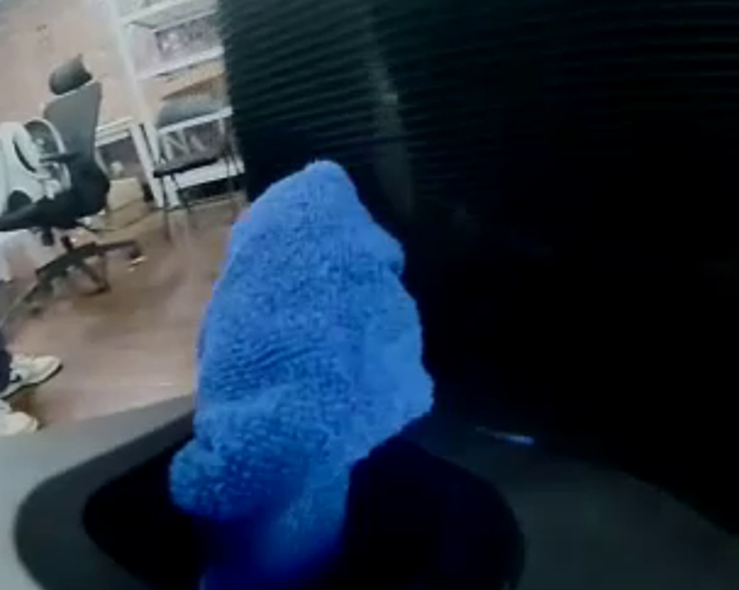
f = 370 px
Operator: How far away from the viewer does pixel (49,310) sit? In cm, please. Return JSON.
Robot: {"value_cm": 127.6}
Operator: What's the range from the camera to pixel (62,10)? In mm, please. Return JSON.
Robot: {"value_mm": 1678}
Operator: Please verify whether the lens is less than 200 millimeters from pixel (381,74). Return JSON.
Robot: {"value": true}
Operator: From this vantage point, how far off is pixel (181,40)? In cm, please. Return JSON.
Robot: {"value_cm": 196.0}
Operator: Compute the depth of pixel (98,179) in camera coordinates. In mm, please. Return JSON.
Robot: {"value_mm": 1337}
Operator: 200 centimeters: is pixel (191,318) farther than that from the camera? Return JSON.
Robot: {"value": false}
